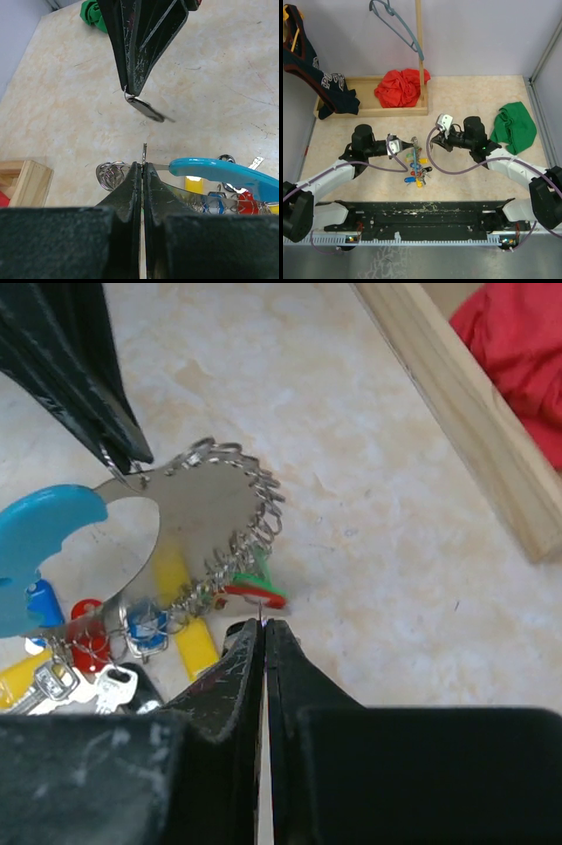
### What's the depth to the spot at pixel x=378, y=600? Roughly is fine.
0.32 m

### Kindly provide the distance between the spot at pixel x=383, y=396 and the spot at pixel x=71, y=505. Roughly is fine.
0.31 m

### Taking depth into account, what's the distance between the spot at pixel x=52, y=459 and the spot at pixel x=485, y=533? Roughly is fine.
0.33 m

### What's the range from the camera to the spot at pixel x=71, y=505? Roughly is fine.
0.16 m

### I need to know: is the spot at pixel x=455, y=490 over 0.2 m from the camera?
yep

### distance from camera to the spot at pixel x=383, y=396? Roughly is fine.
0.40 m

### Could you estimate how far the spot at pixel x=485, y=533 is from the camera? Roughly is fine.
0.35 m

